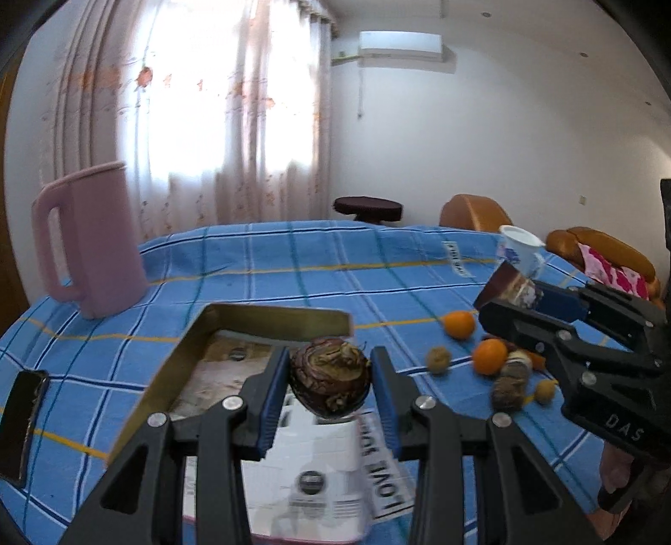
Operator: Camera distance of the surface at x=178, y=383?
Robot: 17.8 centimeters
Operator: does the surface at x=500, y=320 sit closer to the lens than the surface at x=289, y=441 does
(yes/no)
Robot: yes
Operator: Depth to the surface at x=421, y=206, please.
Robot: 245.4 centimeters
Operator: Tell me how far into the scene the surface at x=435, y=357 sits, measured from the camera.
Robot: 22.8 centimeters
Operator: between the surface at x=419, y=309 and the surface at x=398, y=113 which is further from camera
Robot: the surface at x=398, y=113
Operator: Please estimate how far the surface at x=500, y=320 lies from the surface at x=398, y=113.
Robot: 266.4 centimeters
